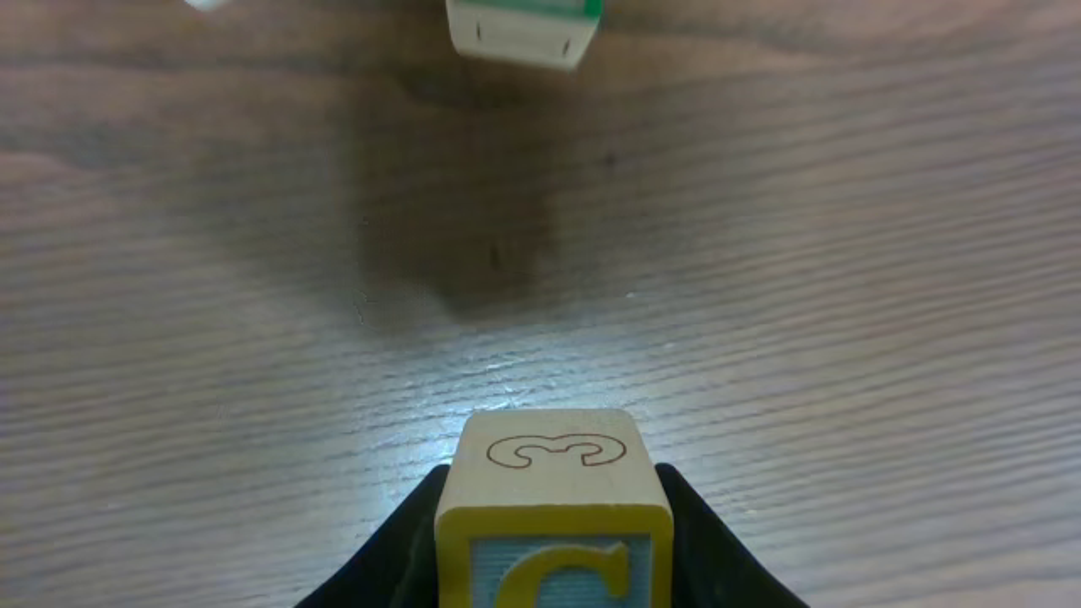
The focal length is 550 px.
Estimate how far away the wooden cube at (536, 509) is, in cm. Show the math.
True size ~ 2.8 cm
Edges: (438, 509), (669, 509)
Size in pixels = 669 - 438 = 231 px
Depth = focal length * true size / size in pixels = 550 * 2.8 / 231 = 6.7 cm
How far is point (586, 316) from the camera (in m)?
0.15
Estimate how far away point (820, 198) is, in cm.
14.8
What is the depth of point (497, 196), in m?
0.14
